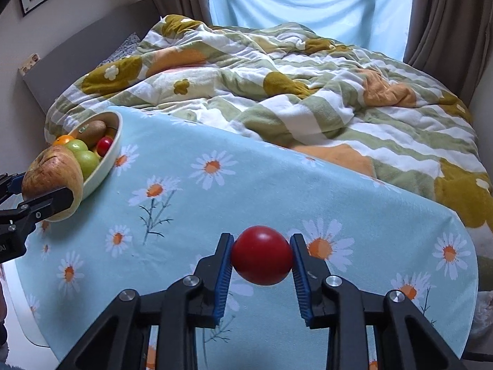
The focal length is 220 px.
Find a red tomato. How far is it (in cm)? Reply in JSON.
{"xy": [262, 257], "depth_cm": 10.1}
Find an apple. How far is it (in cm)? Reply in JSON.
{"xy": [87, 160], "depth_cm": 21.4}
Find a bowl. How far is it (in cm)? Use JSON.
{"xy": [112, 118], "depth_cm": 29.4}
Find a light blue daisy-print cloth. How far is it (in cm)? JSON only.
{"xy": [182, 183], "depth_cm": 23.4}
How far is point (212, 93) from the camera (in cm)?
64.2
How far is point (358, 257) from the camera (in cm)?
17.2
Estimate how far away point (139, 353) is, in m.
0.05
